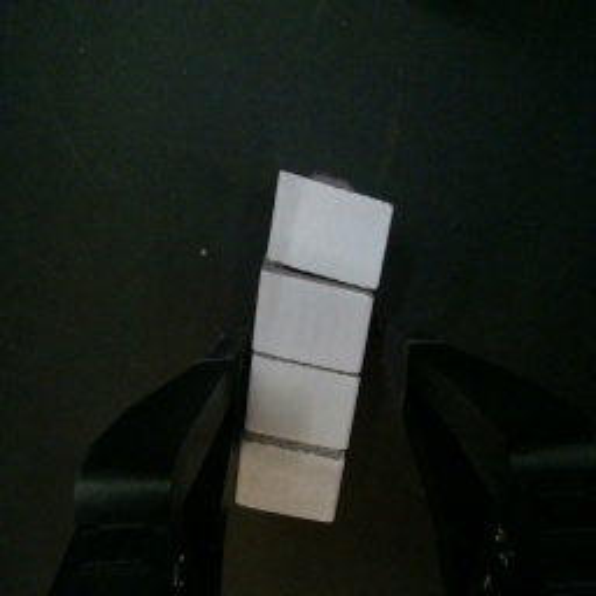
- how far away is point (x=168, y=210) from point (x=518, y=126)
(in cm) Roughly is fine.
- Close to 14 cm.
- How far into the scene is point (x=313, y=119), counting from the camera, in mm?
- Depth: 143 mm.
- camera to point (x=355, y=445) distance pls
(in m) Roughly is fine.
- Depth: 0.16 m.
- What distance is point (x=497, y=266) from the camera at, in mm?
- 148 mm.
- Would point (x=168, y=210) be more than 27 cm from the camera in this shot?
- no
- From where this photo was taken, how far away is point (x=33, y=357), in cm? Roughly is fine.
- Close to 16 cm.
